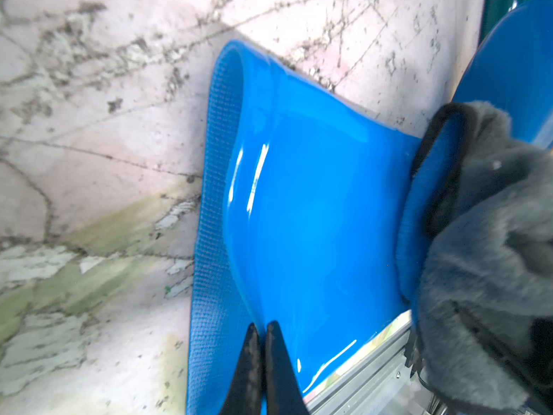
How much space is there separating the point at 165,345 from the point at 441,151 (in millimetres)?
209

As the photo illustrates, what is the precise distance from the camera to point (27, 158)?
6.2 centimetres

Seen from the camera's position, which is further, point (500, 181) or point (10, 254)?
point (500, 181)

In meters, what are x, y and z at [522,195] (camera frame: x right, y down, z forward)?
(0.130, -0.006, 0.134)

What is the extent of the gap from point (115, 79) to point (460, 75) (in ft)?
1.008

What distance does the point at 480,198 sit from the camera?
15.9cm

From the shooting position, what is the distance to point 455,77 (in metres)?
0.242

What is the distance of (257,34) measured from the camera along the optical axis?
9.7cm

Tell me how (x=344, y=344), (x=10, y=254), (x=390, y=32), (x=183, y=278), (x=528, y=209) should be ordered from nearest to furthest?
(x=10, y=254)
(x=183, y=278)
(x=528, y=209)
(x=390, y=32)
(x=344, y=344)

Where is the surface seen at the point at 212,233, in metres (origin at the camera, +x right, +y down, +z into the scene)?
(-0.029, 0.011, 0.105)

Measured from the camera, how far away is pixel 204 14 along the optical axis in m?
0.082

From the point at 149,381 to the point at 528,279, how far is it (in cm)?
19.6

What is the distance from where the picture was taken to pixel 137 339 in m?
0.097

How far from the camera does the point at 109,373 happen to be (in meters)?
0.093

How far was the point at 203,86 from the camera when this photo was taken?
0.088 metres

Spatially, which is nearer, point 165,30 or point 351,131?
point 165,30

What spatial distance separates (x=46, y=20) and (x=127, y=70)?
2.0 centimetres

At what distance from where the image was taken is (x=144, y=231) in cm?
8.8

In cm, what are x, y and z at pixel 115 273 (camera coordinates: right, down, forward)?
(-6.0, 2.3, 8.5)

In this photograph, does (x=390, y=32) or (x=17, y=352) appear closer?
(x=17, y=352)

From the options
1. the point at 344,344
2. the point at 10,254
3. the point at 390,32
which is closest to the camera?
the point at 10,254

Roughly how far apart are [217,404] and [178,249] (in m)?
0.091

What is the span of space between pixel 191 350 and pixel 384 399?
38.6 centimetres
